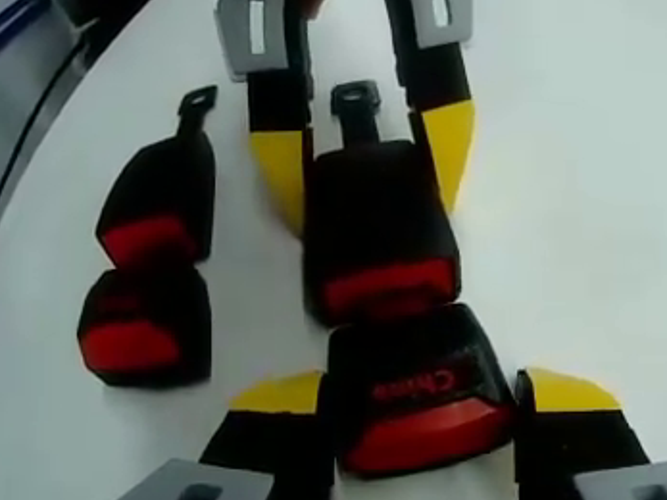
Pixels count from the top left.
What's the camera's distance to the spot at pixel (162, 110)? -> ~10.8 inches.
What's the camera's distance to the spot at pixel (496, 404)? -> ~3.9 inches.
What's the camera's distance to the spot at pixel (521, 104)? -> ~8.0 inches.
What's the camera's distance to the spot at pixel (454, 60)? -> ~5.2 inches.
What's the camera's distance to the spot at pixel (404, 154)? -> ~6.1 inches.
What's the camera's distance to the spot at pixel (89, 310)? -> ~5.2 inches.
